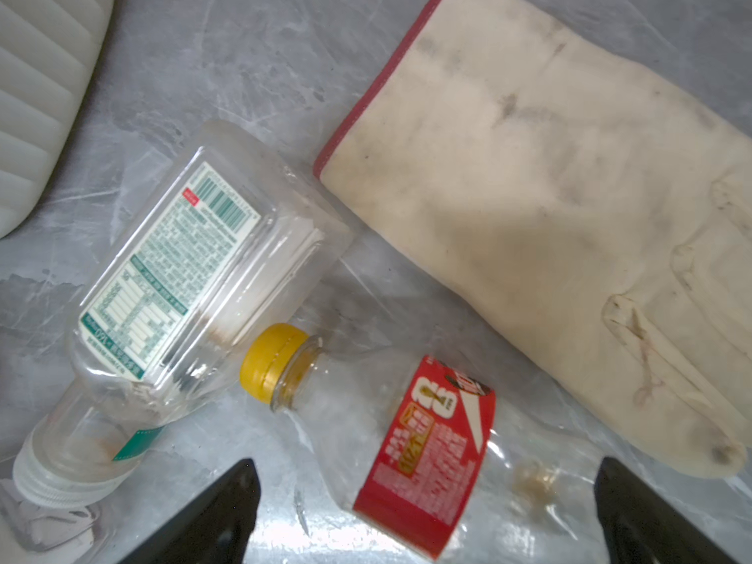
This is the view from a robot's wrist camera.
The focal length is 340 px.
What's the fingertip-to-target distance if the target is the beige glove at (648,252) (mm)? No need to be exact. -> roughly 132 mm
